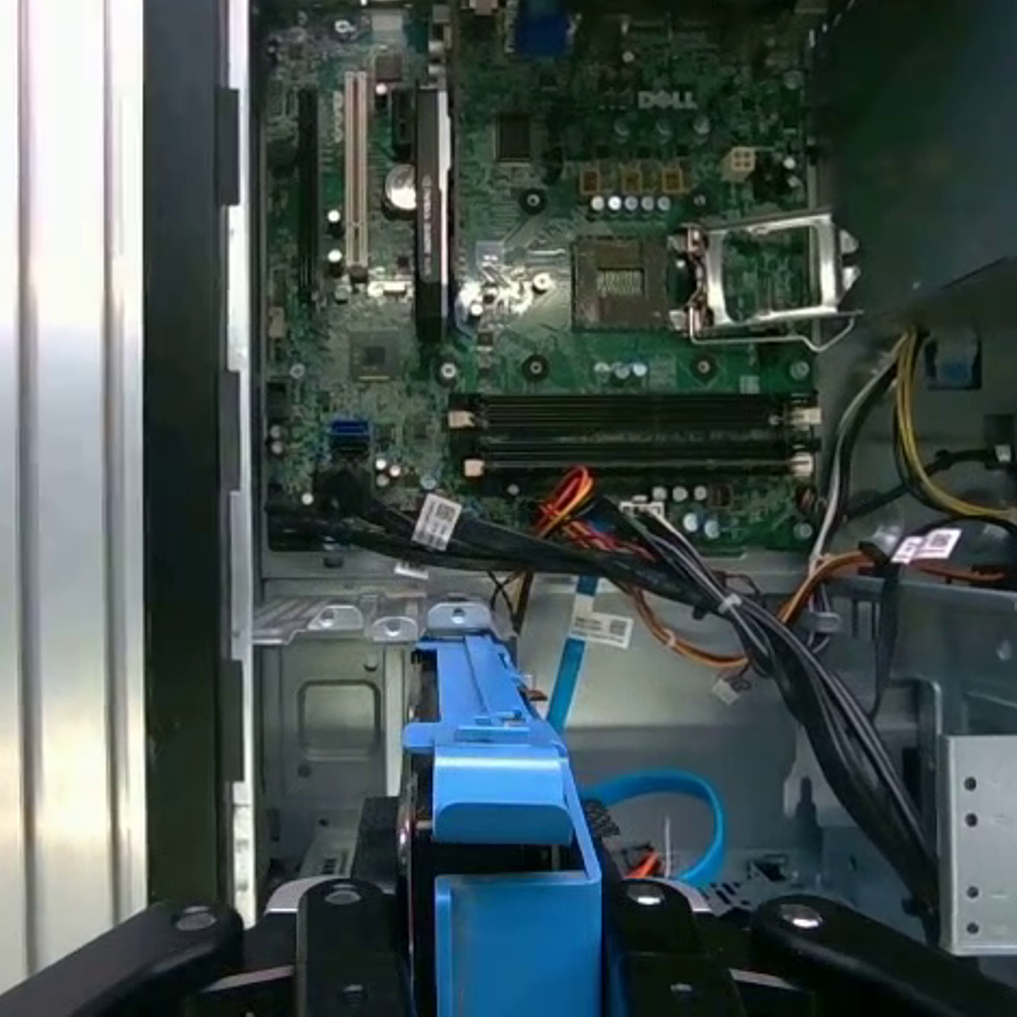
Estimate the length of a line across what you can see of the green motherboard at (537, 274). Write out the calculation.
Real size ~ 20.0 cm
Edges: (537, 57), (537, 500)
Size in pixels = 500 - 57 = 443 px
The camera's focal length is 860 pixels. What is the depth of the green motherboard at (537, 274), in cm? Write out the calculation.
Distance from the camera = focal length * real size / size in pixels = 860 * 20.0 / 443 = 38.8 cm
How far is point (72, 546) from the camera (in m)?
0.394
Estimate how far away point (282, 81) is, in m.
0.381
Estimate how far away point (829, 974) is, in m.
0.101
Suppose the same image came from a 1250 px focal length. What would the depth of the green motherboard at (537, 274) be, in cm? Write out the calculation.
Distance from the camera = focal length * real size / size in pixels = 1250 * 20.0 / 443 = 56.4 cm
